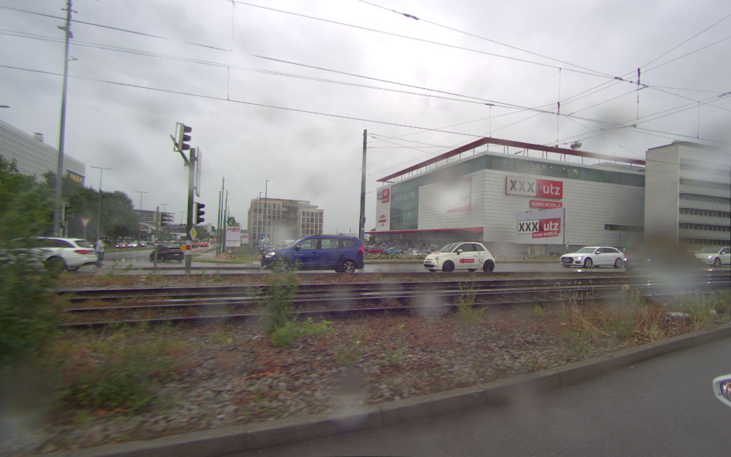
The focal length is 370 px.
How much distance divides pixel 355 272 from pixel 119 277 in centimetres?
804

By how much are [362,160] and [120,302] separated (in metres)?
28.6

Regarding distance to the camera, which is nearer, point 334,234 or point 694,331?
point 694,331

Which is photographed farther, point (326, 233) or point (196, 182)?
point (196, 182)

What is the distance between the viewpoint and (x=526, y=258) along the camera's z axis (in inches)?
1418

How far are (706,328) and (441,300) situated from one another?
534 cm

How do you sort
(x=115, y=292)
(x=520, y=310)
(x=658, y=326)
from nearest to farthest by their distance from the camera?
(x=658, y=326) < (x=520, y=310) < (x=115, y=292)

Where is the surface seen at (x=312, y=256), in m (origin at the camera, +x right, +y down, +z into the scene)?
(-2.32, 1.00, 15.72)

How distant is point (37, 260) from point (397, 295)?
26.4 feet

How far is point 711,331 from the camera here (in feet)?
18.8

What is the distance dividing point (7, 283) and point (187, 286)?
8829mm

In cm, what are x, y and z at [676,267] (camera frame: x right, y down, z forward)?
(1756, 198, 2133)

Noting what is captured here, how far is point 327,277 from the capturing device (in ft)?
46.4

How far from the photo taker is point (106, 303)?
8.13 meters

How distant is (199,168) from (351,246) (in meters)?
11.0

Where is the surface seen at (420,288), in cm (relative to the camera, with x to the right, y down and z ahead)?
(165, 173, 1185)

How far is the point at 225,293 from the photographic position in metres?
9.94

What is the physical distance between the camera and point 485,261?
18.6 m

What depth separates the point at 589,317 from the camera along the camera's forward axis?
21.8 ft

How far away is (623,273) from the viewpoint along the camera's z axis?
19497 millimetres

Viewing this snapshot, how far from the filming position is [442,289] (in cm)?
1135

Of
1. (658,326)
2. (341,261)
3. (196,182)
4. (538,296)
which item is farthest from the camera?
(196,182)

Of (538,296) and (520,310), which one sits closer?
(520,310)
